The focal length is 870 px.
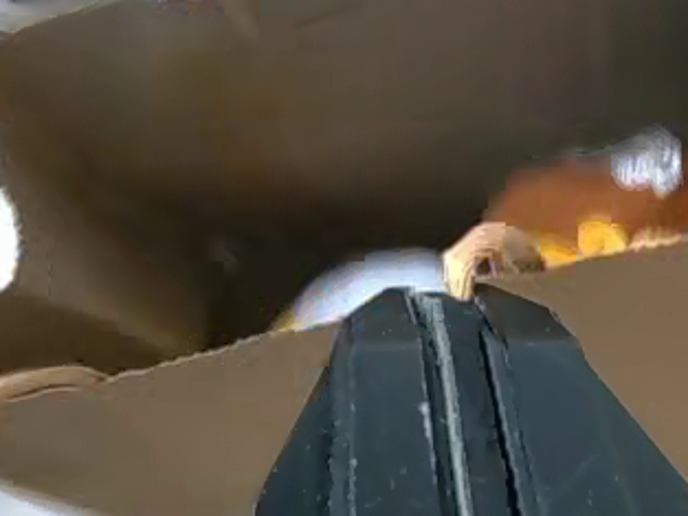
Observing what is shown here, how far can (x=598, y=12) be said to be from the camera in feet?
0.747

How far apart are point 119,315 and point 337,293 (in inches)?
3.07

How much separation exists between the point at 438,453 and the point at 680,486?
0.018 m

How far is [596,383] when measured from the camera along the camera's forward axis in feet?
0.231

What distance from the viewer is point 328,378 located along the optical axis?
7.5 cm

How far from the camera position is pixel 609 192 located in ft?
0.776

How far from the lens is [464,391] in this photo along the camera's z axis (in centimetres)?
6.9

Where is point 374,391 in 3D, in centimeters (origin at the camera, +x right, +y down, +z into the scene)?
(0.2, 1.1, 6.8)

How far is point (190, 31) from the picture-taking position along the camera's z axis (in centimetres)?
22.1

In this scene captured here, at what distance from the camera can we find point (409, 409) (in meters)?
0.066

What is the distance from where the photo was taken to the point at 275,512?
0.206 ft

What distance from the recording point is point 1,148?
0.215m

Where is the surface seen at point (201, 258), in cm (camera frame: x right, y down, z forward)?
(-4.8, 0.0, 29.0)

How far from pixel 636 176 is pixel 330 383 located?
18.4 cm

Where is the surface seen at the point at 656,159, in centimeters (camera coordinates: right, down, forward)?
(8.7, -2.8, 23.7)
